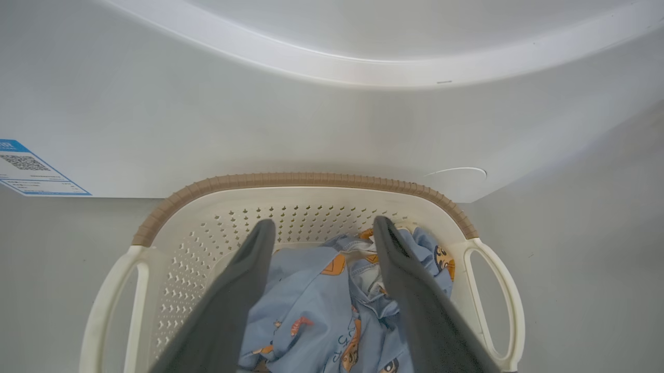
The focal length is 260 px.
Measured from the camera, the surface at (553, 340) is 36.5 centimeters away.
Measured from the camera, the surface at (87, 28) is 11.4 centimeters away.
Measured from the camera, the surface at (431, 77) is 17.4 centimeters away.
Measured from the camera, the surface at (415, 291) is 6.8 centimeters away.
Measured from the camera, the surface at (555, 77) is 17.0 centimeters away.
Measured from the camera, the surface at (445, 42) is 16.1 centimeters away.
